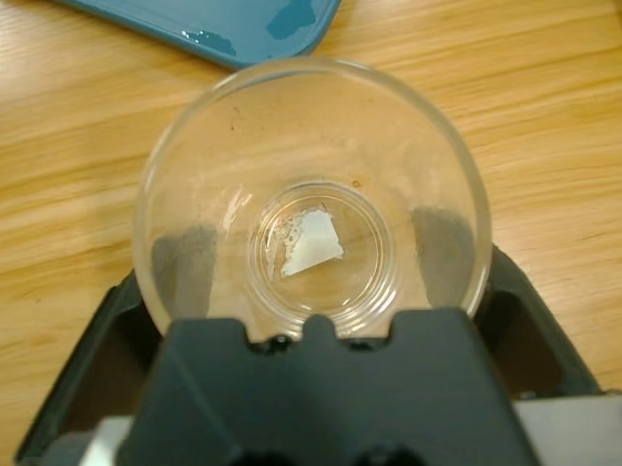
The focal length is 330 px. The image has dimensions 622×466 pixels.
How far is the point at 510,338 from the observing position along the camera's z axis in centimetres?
8.2

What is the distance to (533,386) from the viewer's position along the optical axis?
0.07 m

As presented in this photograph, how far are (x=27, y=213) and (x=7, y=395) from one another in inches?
3.35

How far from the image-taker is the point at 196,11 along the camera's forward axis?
16.4cm

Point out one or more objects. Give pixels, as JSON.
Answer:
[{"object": "small clear glass", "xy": [313, 198]}]

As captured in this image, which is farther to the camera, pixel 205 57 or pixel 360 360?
pixel 205 57

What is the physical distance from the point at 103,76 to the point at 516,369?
204 mm

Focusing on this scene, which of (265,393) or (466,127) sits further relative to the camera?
(466,127)

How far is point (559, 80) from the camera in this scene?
152 mm

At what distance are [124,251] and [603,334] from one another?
0.21 metres

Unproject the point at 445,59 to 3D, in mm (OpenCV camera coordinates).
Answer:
(62, -81, 156)

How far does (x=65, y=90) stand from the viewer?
0.535ft

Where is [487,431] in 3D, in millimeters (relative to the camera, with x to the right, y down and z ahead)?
(22, 25, 40)

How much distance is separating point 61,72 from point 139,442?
0.625 feet

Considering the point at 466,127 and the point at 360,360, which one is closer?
the point at 360,360

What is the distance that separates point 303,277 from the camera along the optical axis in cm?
13.8

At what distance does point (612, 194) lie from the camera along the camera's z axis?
0.14 metres

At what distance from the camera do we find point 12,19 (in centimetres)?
17.0
